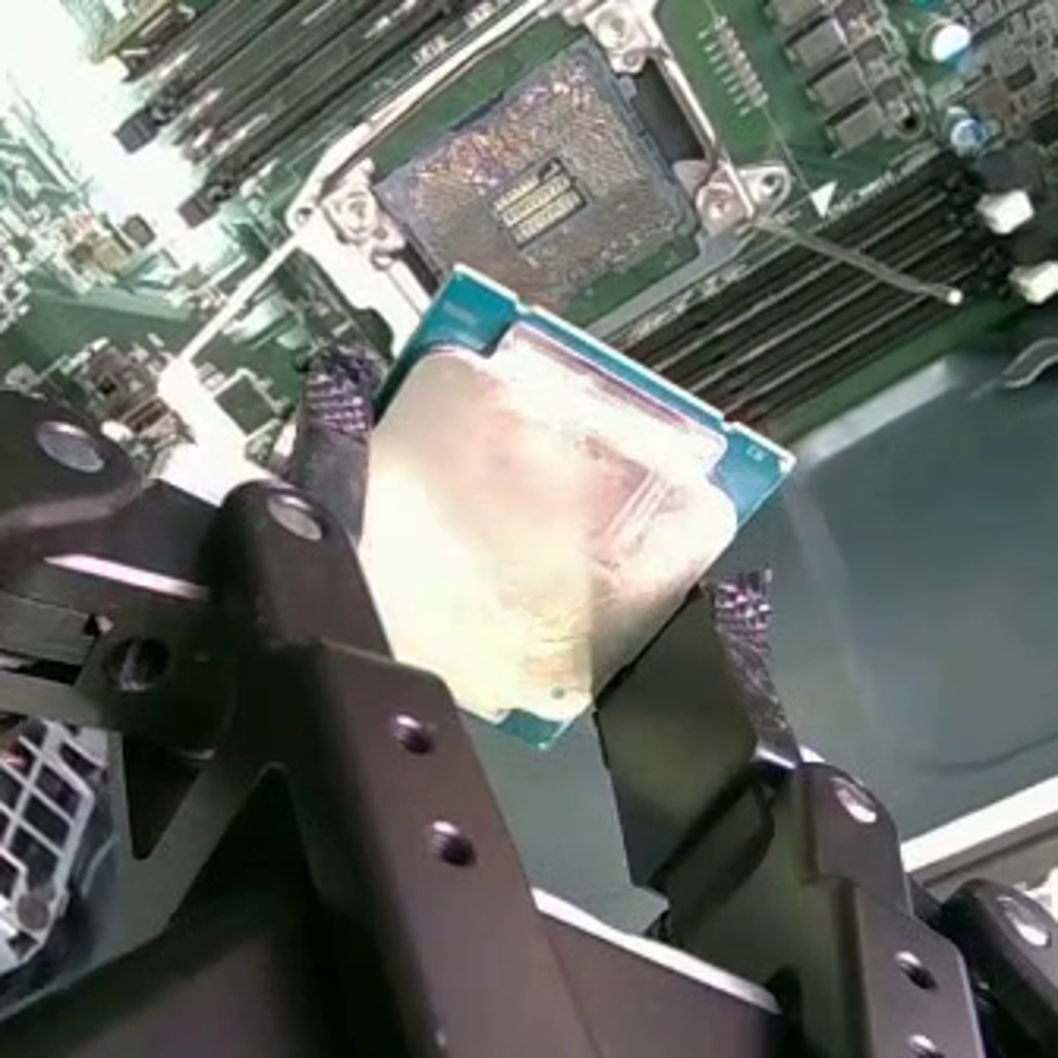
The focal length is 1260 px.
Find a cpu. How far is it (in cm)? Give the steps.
Position in the image: (558, 511)
Opposite edges: (374, 429), (671, 607)
Size in the image = √((671 − 374)² + (607 − 429)²) = 346 px
True size ≈ 4.1 cm
Distance from the camera = focal length × true size ÷ size in the image = 1260 × 4.1 ÷ 346 = 14.9 cm
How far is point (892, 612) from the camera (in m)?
0.264
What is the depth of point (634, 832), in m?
0.141
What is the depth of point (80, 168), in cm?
29.2
